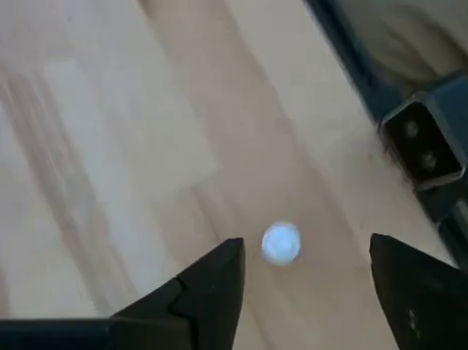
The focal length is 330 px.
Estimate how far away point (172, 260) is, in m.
0.176
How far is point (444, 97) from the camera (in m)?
0.144
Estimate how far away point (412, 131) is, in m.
0.164
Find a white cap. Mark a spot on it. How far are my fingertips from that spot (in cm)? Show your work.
Where the fingertips would meet: at (305, 244), depth: about 11.0 cm
White cap: at (282, 243), depth: about 13.8 cm
Forward = object depth - fingertip depth = 13.8 - 11.0 = 2.8 cm
Right of the fingertips: about -0.7 cm
Down from the fingertips: about 0.5 cm
Straight-line distance = sqrt(forward^2 + right^2 + down^2) = sqrt(2.8^2 + (-0.7)^2 + 0.5^2) = 2.9 cm
